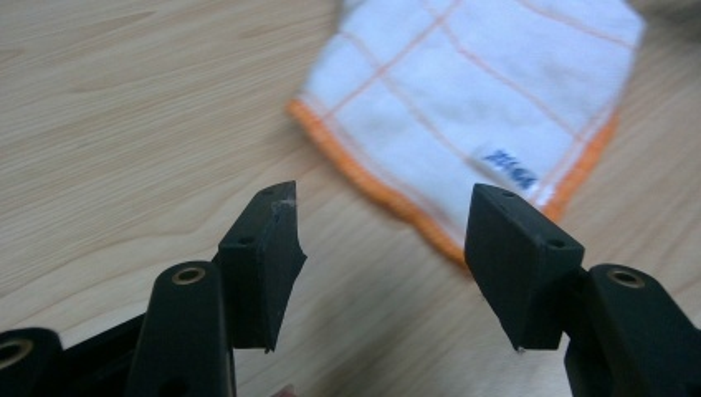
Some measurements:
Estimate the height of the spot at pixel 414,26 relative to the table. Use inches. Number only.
1
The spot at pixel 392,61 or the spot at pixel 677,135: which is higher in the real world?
spot at pixel 392,61
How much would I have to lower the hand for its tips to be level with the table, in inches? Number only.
1
